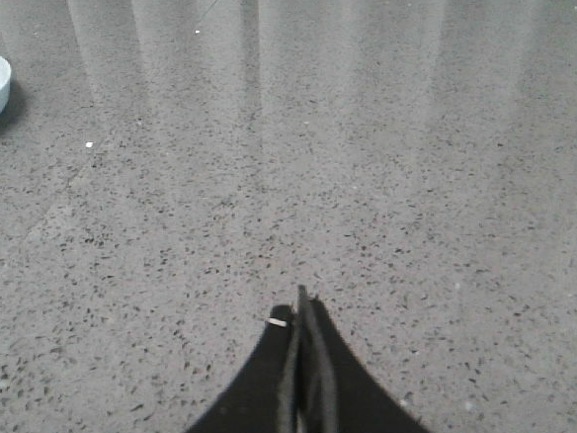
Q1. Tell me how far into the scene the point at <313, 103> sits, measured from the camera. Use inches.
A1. 13.4 inches

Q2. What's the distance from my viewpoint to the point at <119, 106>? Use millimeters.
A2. 334 millimeters

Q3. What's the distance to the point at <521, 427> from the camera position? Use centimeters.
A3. 14.9 centimeters

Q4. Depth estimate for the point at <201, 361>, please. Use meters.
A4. 0.168 meters

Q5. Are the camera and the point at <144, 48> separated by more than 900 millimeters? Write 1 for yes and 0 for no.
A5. 0

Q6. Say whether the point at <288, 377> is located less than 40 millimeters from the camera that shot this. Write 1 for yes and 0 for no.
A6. 0

